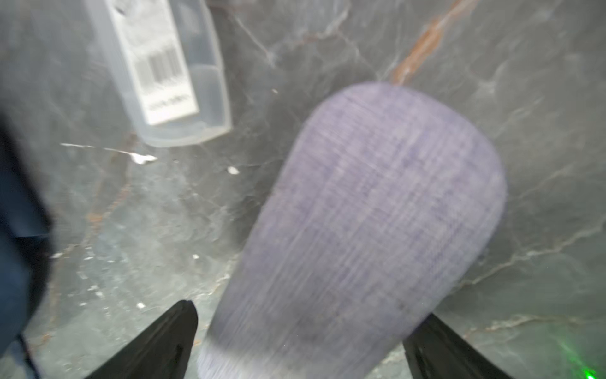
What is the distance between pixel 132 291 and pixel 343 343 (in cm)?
15.5

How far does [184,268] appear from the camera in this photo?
0.426ft

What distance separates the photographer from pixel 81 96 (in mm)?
115

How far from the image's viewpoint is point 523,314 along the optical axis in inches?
3.46

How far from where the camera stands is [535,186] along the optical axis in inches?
2.97

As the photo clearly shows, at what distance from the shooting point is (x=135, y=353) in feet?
0.21

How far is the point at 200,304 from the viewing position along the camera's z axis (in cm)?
13.5

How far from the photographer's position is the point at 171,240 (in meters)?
0.13

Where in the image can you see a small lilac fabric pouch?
(377,213)

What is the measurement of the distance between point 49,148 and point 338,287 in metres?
0.19

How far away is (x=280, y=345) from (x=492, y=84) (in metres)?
0.11

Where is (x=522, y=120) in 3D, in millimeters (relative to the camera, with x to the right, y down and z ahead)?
(77, -21, 72)

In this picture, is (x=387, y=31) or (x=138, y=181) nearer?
(x=387, y=31)

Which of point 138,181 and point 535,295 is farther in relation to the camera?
point 138,181

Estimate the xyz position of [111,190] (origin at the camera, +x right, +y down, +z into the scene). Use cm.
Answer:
(-11.1, 0.2, 12.8)

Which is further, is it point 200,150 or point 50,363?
point 50,363

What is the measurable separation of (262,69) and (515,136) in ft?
0.31

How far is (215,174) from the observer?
0.11 m
